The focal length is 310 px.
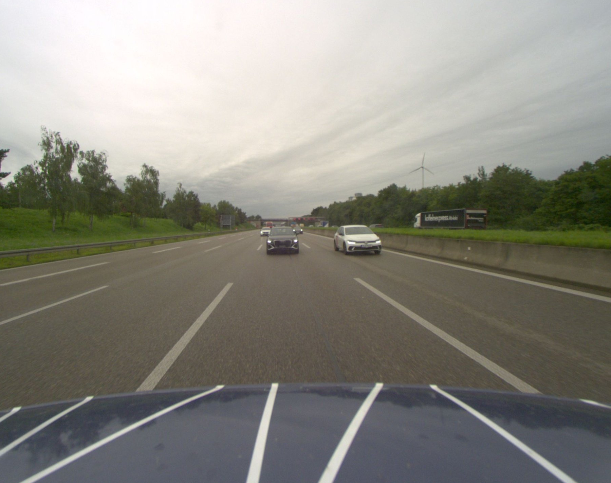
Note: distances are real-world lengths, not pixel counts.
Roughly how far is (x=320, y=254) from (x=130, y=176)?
155ft

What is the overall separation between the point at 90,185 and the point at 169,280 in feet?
119

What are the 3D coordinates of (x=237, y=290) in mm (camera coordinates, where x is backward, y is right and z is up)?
(-8091, -1869, -1291)

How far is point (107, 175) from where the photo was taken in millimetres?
38064

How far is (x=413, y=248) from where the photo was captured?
15771 millimetres

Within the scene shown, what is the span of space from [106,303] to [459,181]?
78.1 m

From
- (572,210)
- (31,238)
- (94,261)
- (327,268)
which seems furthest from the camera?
(572,210)

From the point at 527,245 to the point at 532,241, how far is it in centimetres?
172

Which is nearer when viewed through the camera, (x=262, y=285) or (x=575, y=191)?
(x=262, y=285)

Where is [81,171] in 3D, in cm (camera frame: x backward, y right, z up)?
(-3638, -2875, 893)

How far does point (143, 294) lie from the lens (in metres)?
7.64

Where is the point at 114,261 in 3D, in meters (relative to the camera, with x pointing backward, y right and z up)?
(-16.05, -10.59, -1.08)

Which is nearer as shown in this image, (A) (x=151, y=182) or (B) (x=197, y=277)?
(B) (x=197, y=277)

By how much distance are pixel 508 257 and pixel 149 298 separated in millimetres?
9897

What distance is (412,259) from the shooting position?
1379 cm

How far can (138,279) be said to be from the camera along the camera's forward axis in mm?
10185

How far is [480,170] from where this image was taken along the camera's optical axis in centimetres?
6450

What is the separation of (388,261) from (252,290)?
7203mm

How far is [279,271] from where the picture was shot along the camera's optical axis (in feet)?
36.9

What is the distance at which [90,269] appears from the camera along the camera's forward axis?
1262 centimetres

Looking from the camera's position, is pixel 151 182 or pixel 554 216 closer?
pixel 554 216

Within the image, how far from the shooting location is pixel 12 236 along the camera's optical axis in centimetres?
2532

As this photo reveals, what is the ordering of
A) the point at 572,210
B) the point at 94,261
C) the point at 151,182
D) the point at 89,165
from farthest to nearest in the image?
the point at 151,182
the point at 572,210
the point at 89,165
the point at 94,261
